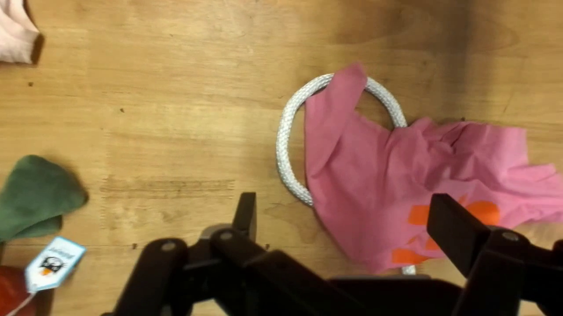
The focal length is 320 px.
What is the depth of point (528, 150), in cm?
38.0
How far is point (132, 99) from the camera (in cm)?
34.1
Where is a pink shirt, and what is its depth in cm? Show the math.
Location: (374, 176)
Edges: (291, 191), (512, 127)
Span in pixels = sqrt((512 - 291)**2 + (191 - 127)**2) = 230 px
True span ~ 25.8 cm
Distance from the camera = focal length * true span / span in pixels = 320 * 25.8 / 230 = 35.9 cm
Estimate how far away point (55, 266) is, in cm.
31.4
